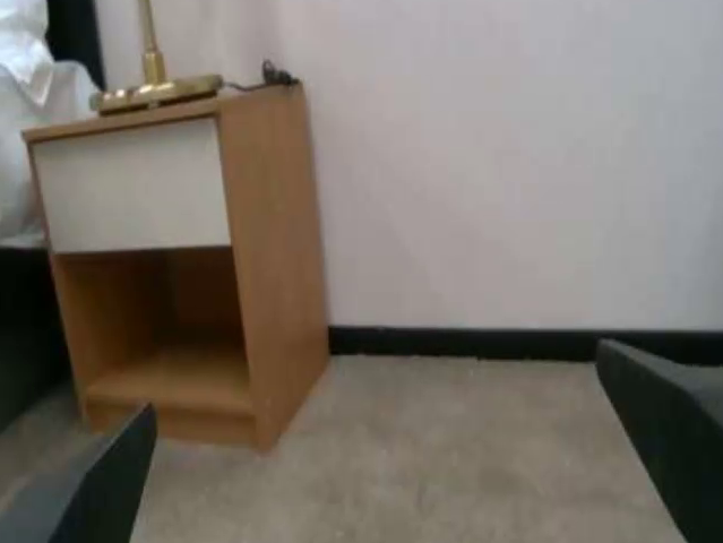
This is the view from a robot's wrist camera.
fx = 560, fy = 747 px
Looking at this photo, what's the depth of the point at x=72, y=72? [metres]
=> That's 1.108m.
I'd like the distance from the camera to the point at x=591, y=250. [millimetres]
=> Depth: 969mm.
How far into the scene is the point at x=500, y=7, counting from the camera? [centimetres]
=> Roughly 93.6cm.
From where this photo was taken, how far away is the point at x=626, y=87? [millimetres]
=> Estimated at 904mm.
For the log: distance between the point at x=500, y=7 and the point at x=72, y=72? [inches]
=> About 32.8in.
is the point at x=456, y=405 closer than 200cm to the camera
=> yes
